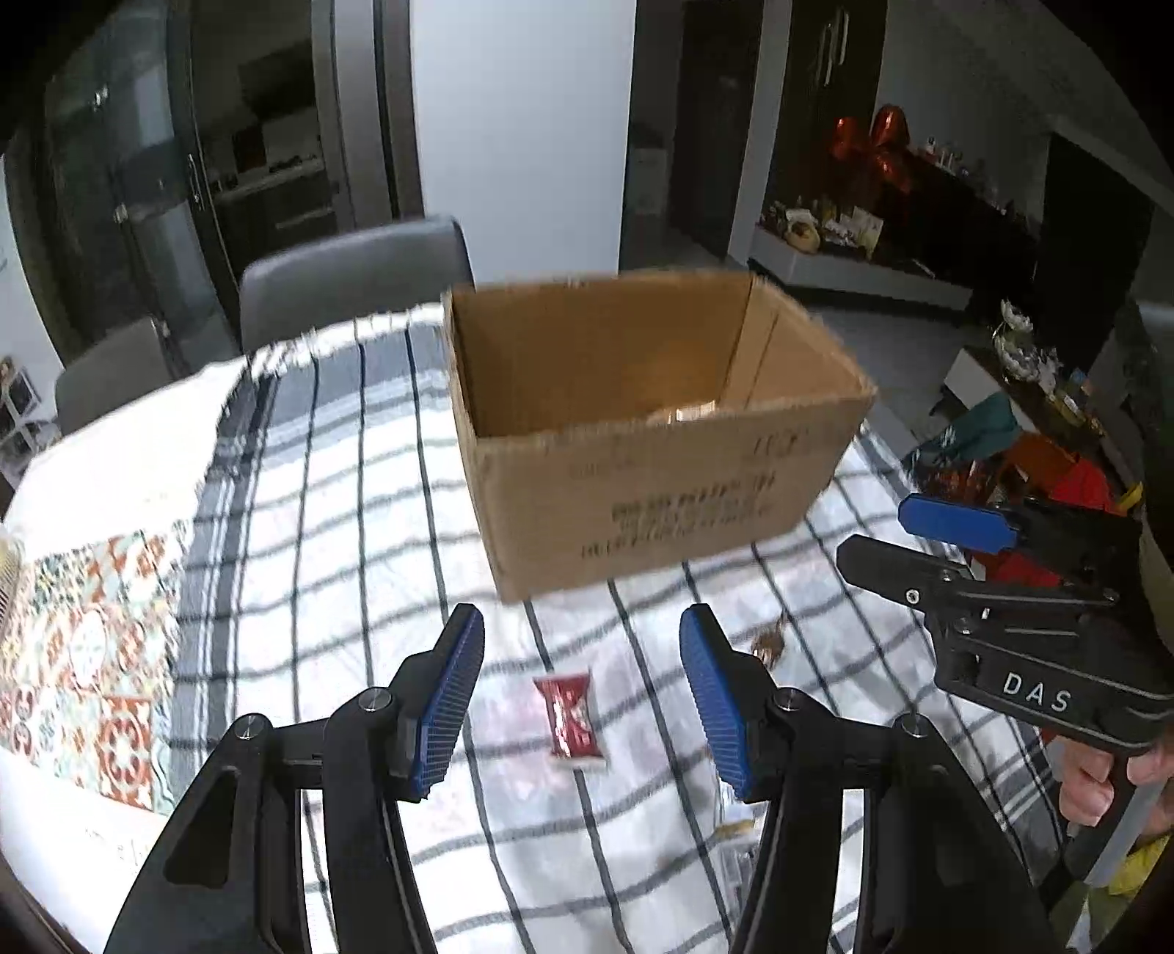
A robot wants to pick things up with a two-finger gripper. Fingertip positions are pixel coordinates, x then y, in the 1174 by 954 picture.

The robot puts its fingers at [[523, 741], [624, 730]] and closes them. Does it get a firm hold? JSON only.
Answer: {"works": true}

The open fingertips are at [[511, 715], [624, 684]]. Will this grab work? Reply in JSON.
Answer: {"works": true}

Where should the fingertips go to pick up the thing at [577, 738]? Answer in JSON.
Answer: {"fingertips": [[532, 727], [608, 715]]}

